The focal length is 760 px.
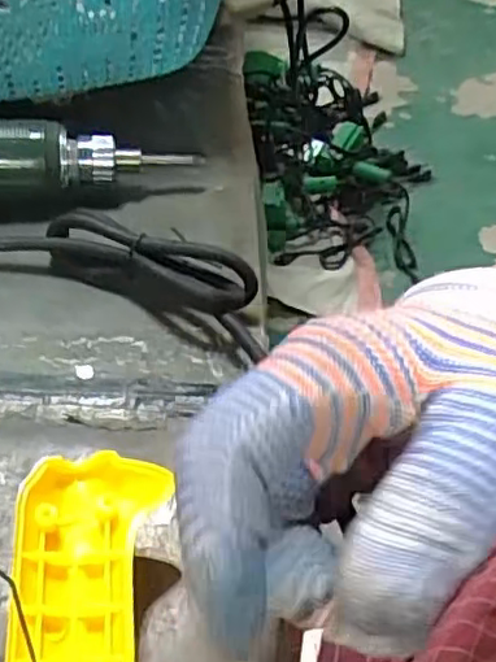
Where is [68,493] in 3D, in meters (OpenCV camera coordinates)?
(-0.062, 0.056, 0.254)

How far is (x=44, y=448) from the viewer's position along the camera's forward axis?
0.300m

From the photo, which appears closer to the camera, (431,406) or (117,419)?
(431,406)

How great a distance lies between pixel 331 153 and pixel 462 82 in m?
0.567

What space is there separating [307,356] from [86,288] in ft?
0.672

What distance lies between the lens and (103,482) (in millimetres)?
256

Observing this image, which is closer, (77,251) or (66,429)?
(66,429)

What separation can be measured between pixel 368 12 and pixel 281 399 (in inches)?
86.46

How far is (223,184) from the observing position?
421 millimetres

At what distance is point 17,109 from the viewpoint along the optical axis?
45.5cm

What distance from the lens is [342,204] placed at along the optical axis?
1.594 m

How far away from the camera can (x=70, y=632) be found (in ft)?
0.751

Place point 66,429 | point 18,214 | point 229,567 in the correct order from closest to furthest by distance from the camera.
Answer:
point 229,567 < point 66,429 < point 18,214

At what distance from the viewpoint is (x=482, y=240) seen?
5.315 feet

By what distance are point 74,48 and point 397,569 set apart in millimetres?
355

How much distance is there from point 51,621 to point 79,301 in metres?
0.167

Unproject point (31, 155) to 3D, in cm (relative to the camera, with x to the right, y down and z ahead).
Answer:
(-11.0, -8.9, 37.6)

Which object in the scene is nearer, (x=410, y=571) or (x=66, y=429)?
(x=410, y=571)

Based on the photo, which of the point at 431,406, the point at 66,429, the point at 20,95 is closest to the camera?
the point at 431,406

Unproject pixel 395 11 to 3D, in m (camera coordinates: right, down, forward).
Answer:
(0.400, -0.890, 2.212)

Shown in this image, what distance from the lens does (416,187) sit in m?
1.697

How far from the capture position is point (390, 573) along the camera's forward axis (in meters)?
0.163

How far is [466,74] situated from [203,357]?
189.5cm
